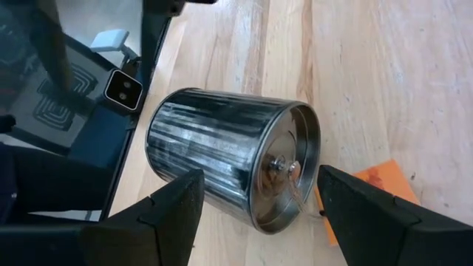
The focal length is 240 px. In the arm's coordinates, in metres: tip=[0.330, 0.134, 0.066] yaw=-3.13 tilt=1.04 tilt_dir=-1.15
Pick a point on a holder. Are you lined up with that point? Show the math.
Holder: at (229, 166)
Going straight down, the gripper lands at: (259, 175)
Offset right in the image ≈ -0.014 m
Offset up in the image ≈ 0.006 m
Image right, in the arm's axes = (cos(yaw), sin(yaw)) = (cos(-3.13), sin(-3.13)) = (-1.000, -0.012)
Image up, in the arm's axes = (-sin(yaw), cos(yaw)) = (0.012, -1.000)
Move = offset right × image right + offset up × image up = -0.014 × (-1.000, -0.012) + 0.006 × (0.012, -1.000) = (0.014, -0.006) m
Goal = tip + move = (0.330, 0.134) + (0.014, -0.006) = (0.344, 0.128) m
Length of the move = √(0.014² + (-0.006)²) = 0.015 m
Lined up (within 0.02 m)? 0.015 < 0.02, so yes
